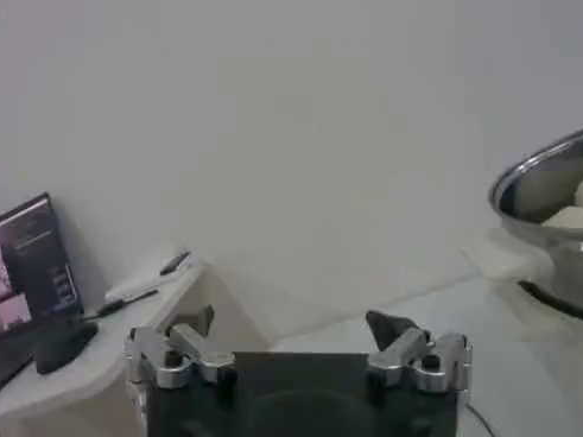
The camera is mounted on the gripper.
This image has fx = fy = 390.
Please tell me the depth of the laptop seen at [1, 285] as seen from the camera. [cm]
80.8 cm.
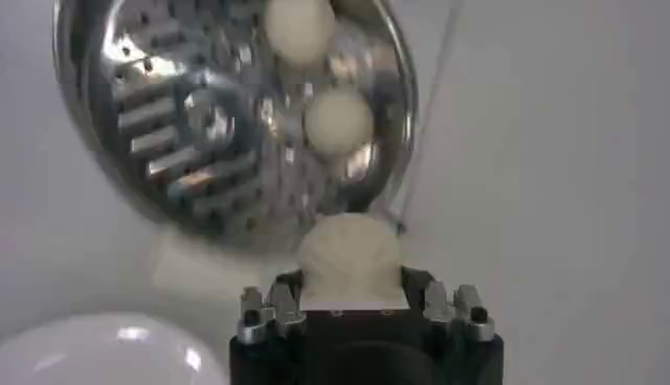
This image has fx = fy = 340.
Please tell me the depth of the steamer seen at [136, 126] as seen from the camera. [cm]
29.0 cm.
